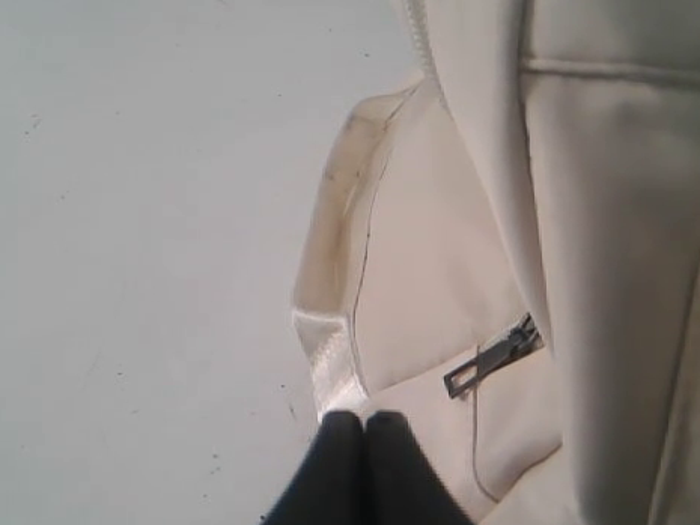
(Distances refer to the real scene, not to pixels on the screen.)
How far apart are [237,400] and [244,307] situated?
0.048 metres

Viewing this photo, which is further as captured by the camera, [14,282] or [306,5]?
[306,5]

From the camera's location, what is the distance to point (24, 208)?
403mm

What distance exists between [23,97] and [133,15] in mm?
107

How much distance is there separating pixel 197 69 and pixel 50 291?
0.611ft

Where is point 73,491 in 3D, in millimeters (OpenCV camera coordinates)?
(-106, 87, 285)

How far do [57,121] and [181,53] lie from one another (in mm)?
92

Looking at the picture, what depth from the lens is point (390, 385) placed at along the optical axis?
281mm

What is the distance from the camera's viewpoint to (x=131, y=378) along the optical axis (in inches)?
12.43

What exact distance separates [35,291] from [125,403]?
0.090 meters

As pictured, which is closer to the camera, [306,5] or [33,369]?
[33,369]

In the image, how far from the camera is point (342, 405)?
0.288m

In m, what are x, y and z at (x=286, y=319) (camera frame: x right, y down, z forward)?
(-0.028, 0.025, 0.323)

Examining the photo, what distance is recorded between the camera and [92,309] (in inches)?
13.60

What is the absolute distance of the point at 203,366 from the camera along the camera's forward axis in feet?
1.030

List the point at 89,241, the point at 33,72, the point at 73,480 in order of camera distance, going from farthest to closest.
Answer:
the point at 33,72, the point at 89,241, the point at 73,480

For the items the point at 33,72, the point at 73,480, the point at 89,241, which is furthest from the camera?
the point at 33,72

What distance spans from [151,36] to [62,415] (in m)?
0.301

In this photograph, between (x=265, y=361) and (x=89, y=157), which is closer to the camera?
(x=265, y=361)

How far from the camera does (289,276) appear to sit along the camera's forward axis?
33.9 cm

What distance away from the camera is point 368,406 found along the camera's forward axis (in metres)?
0.278

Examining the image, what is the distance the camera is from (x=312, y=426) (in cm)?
28.8

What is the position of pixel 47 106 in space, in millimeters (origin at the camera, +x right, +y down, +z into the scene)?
(-190, -98, 470)
